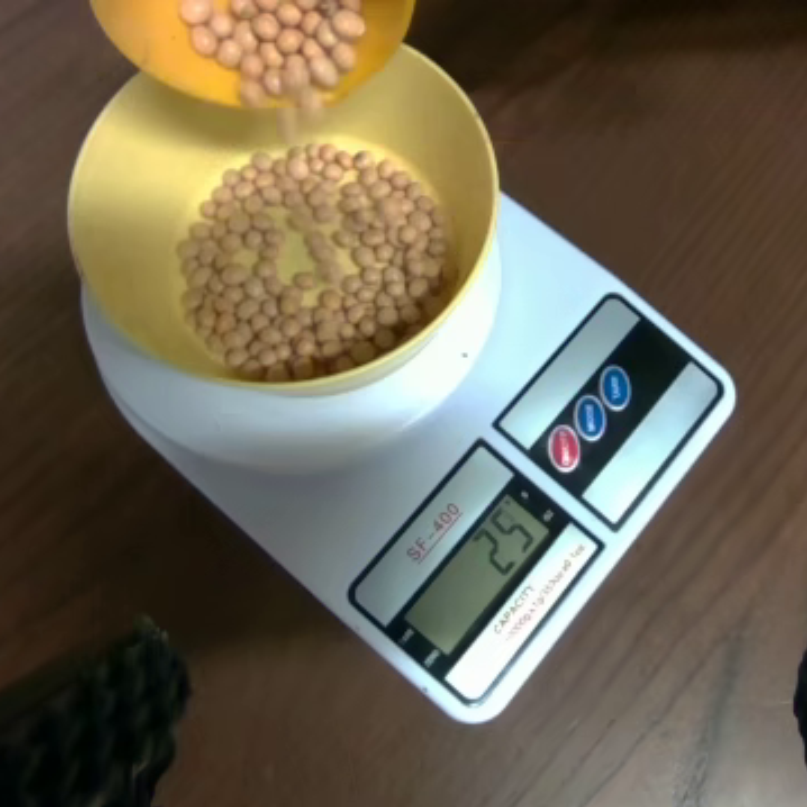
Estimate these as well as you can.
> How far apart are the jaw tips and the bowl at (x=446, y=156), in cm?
about 17.9 cm
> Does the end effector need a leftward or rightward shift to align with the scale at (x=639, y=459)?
right
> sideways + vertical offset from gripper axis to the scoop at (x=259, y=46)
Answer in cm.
left: 5.4 cm, then up: 7.3 cm
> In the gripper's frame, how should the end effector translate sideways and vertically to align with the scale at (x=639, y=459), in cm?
right: 4.9 cm, then down: 5.6 cm
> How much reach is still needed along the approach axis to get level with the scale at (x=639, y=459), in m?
about 0.149 m
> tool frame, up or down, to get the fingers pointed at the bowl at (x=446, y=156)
up
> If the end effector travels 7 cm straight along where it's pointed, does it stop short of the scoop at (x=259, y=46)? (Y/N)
Y
